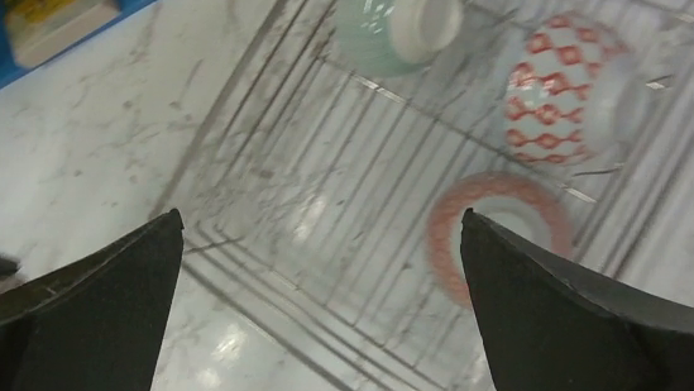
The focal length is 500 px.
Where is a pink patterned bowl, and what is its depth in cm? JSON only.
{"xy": [577, 94], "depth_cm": 31.8}
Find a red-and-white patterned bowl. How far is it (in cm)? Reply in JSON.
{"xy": [515, 201], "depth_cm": 36.1}
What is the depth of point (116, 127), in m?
0.55
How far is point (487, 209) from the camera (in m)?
0.36
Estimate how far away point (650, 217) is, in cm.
40.2
